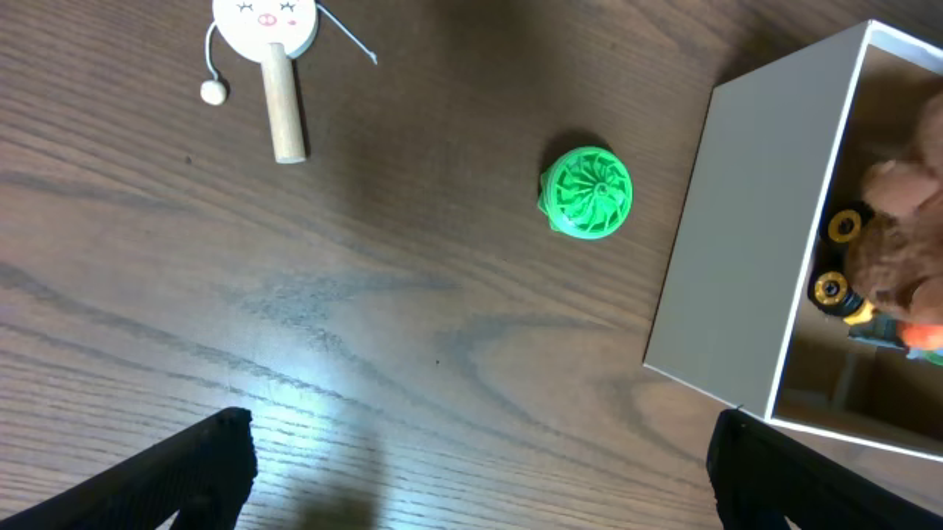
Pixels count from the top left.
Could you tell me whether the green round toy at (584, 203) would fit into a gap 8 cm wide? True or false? True.
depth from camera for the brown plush ~24.3 cm.
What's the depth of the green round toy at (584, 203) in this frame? ~26.4 cm.
